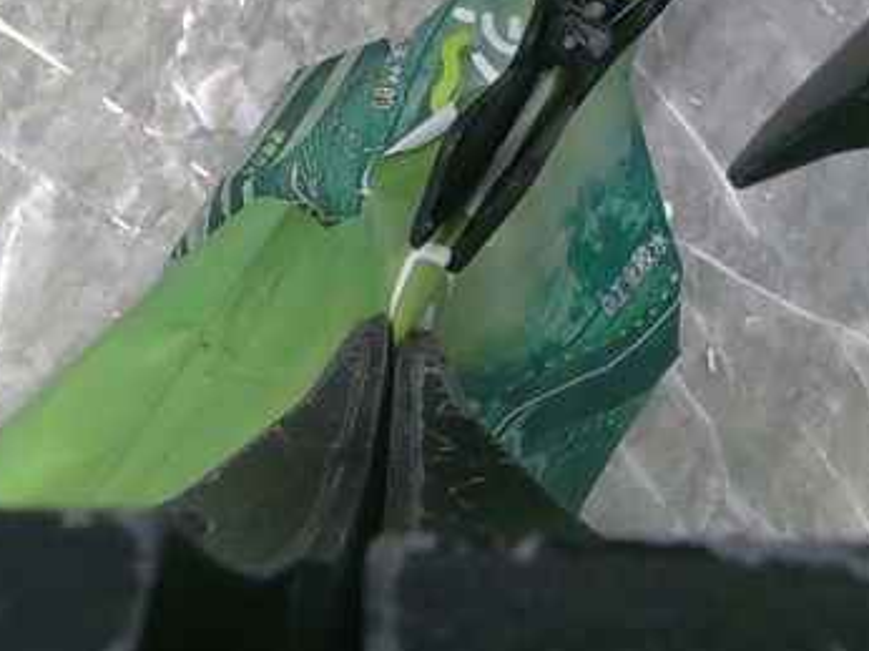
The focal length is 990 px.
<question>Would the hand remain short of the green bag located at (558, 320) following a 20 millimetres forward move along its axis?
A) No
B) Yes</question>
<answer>B</answer>
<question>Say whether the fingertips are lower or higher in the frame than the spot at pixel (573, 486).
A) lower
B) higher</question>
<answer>B</answer>
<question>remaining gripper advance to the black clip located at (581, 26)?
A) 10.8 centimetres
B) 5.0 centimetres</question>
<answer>B</answer>
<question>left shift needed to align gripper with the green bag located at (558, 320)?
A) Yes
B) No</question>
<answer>B</answer>
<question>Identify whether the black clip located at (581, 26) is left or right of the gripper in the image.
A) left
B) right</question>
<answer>B</answer>
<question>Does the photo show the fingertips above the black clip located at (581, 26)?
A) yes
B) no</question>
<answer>B</answer>
